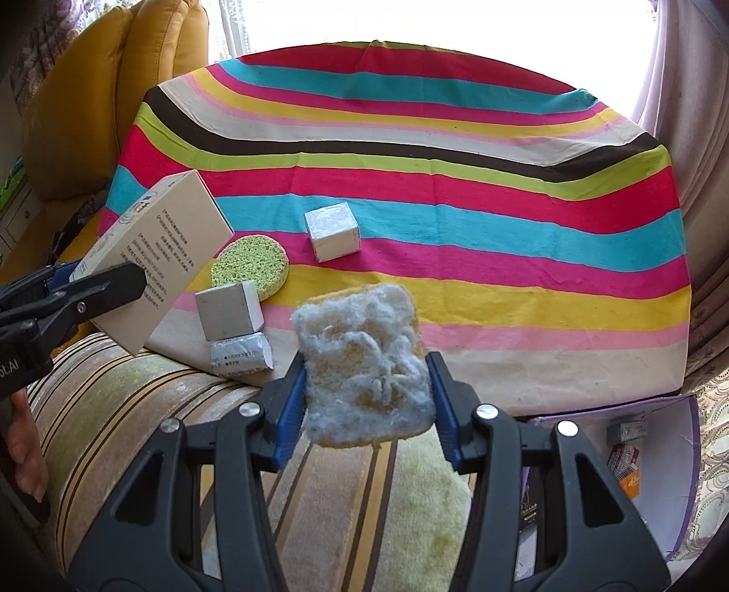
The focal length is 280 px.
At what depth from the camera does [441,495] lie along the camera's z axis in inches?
4.71

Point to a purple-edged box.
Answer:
(650, 465)

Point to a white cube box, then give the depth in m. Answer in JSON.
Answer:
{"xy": [333, 231], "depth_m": 0.241}

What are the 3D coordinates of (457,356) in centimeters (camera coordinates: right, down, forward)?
(7.3, 4.8, 21.2)

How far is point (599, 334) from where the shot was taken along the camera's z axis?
0.211 m

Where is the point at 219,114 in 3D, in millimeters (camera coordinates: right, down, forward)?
(-276, -335, 397)

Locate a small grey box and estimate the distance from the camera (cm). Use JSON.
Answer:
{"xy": [231, 314], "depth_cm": 19.6}

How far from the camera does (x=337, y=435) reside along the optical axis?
0.090 metres

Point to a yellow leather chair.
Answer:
[136,75]

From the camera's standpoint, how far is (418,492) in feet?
0.393

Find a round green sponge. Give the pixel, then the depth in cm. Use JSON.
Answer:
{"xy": [250, 266], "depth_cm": 24.7}

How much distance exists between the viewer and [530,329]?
0.724ft

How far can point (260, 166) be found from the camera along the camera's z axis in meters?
0.368

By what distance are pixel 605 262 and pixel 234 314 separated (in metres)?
0.411

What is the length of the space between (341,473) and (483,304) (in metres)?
0.183

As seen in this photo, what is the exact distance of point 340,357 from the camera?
0.099 metres

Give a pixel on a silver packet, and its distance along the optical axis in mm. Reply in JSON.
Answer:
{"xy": [240, 355], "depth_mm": 190}

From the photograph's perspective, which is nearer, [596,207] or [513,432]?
[513,432]

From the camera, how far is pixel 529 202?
315 millimetres

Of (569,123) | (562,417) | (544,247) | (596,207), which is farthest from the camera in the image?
(569,123)

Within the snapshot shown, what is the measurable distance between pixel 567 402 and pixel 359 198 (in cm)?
30.2

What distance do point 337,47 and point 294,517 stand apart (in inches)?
27.16

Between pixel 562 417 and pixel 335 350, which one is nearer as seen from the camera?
pixel 335 350
